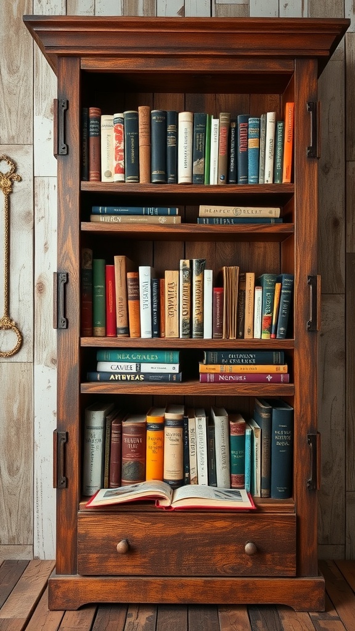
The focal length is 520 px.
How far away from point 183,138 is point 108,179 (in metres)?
0.29

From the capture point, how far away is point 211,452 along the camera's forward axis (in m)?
1.83

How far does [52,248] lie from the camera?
2.13 meters

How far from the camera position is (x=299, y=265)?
5.71 ft

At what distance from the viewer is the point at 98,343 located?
1.76 metres

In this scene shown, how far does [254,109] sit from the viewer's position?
2049mm

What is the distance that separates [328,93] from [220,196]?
0.69 m

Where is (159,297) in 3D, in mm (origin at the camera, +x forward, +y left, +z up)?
(1813, 61, 61)

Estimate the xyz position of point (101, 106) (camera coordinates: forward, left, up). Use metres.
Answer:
(2.05, 0.30, 0.82)

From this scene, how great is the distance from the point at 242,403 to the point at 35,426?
2.78ft

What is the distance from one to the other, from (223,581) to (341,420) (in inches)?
31.5

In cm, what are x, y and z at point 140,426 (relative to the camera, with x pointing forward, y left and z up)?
(180, 13, -38)

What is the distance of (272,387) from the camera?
175 cm

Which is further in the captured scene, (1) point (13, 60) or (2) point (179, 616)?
(1) point (13, 60)

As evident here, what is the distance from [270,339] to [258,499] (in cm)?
55

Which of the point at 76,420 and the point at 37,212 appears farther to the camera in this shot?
the point at 37,212

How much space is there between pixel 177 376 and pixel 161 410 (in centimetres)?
26

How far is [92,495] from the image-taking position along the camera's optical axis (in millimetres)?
1798

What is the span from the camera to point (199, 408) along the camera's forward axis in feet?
6.75

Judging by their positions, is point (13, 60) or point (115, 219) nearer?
point (115, 219)

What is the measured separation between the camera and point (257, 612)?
1.70 m
